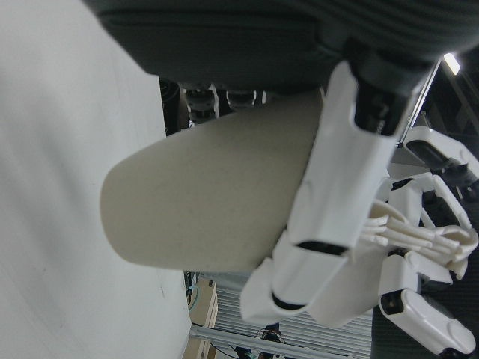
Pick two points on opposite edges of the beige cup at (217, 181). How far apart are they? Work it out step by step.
True span ~ 5.4 cm
Endpoints: (201, 125), (244, 270)
Span in the image = sqrt((244 - 201)**2 + (270 - 125)**2) = 151 px
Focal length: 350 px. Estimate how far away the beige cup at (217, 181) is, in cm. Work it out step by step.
Depth = focal length * true span / span in the image = 350 * 5.4 / 151 = 12.5 cm
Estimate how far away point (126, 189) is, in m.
0.132
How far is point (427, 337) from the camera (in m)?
0.158
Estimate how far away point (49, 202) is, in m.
0.369
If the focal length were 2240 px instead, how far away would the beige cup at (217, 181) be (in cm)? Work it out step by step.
Depth = focal length * true span / span in the image = 2240 * 5.4 / 151 = 80.1 cm
